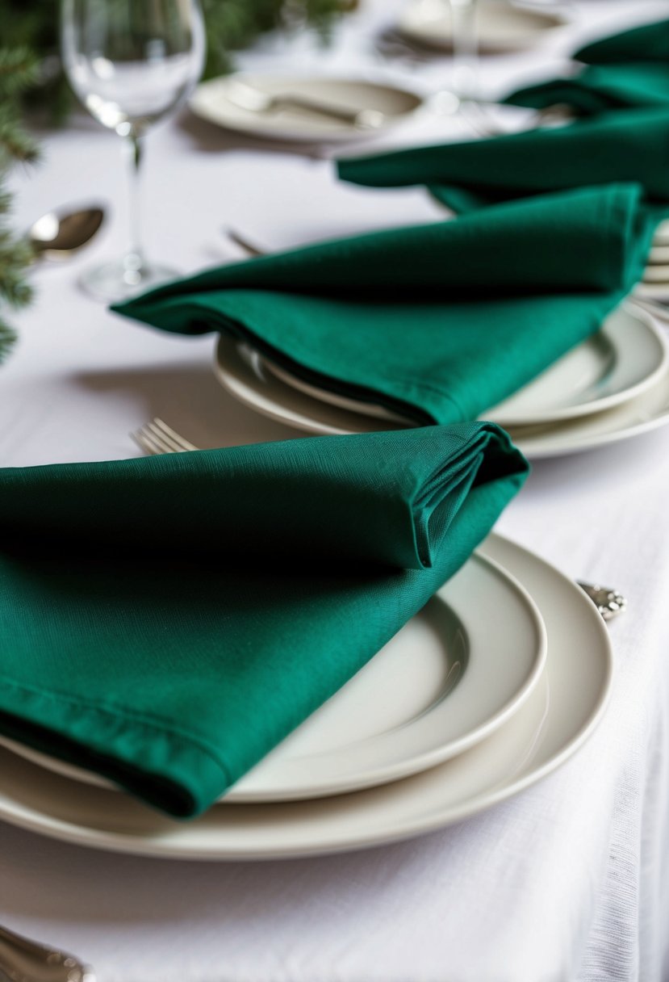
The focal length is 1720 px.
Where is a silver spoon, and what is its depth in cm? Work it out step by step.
Pixel: (64, 232)
Opposite edges: (31, 246), (104, 214)
Size in pixels = √((104 - 31)² + (246 - 214)²) = 80 px
True size ≈ 5.9 cm
Distance = focal length × true size / size in pixels = 1720 × 5.9 / 80 = 126.8 cm
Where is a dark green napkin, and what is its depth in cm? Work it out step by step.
Pixel: (426, 303)
Opposite edges: (119, 310), (641, 267)
Size in pixels = √((641 - 119)² + (310 - 267)²) = 524 px
True size ≈ 32.7 cm
Distance = focal length × true size / size in pixels = 1720 × 32.7 / 524 = 107.3 cm
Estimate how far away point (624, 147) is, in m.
1.268
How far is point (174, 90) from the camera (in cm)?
119.1
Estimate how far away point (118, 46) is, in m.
1.166
